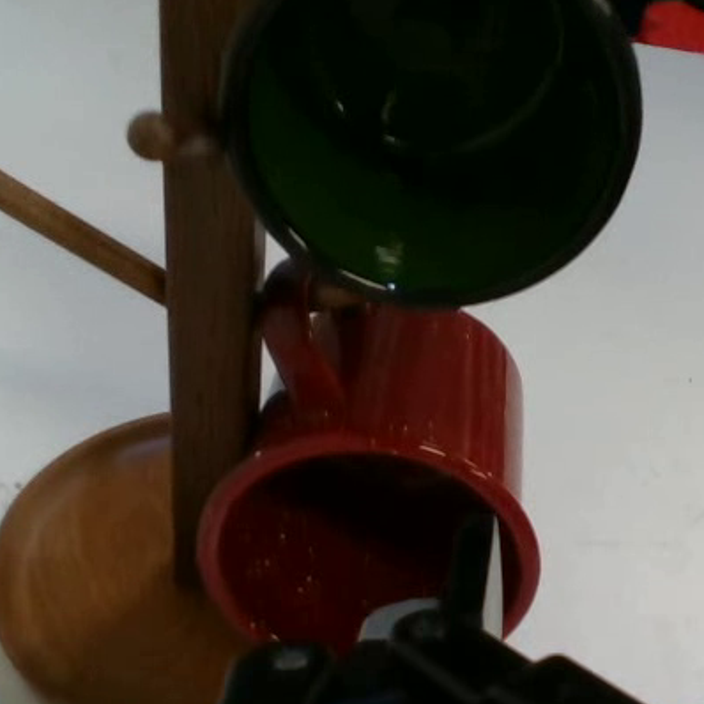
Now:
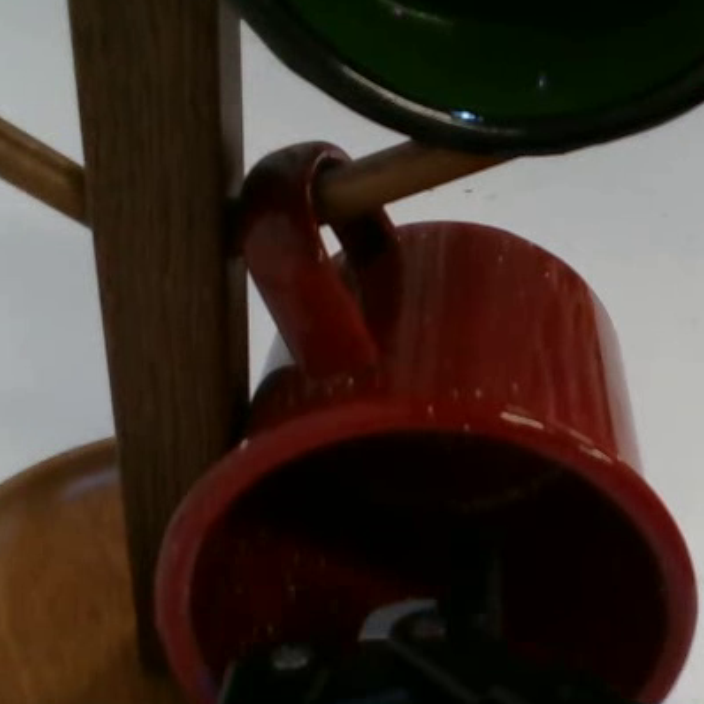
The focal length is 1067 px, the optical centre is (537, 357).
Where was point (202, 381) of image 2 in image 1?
[231, 404]
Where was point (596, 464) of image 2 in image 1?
[475, 478]
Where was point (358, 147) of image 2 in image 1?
hidden
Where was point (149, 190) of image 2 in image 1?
[206, 293]
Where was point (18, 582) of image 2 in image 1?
[87, 520]
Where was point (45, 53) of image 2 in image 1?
[91, 64]
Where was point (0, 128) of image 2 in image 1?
[111, 243]
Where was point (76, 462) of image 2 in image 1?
[128, 433]
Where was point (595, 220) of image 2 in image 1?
hidden
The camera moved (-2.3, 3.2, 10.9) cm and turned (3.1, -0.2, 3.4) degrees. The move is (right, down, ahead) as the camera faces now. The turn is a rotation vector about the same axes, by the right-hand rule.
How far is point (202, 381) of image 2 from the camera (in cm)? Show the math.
In image 1: (231, 404)
Lens distortion: small
With the camera's turn undone = (231, 404) rotated by (-3.1, 0.2, -3.4) degrees = (239, 480)
Disparity in y = 480 - 381 = 99 px
Pixels from centre = 480 - 357 = 123 px
Depth = (focal length * move down - pixels from centre * move ahead) / disparity = (1067 * 3.2 - 123 * 10.9) / 99 = (3414.4 - 1340.7) / 99 = 2073.7 / 99 = 20.9 cm
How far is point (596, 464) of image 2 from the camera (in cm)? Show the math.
In image 1: (475, 478)
Lens distortion: small
With the camera's turn undone = (475, 478) rotated by (-3.1, 0.2, -3.4) degrees = (487, 540)
Disparity in x = 487 - 596 = -109 px
Pixels from centre = 487 - 537 = -50 px
Depth = (focal length * move right - pixels from centre * move ahead) / disparity = (1067 * (-2.3) - (-50) * 10.9) / (-109) = (-2454.1 - (-545)) / (-109) = -1909.1 / (-109) = 17.5 cm
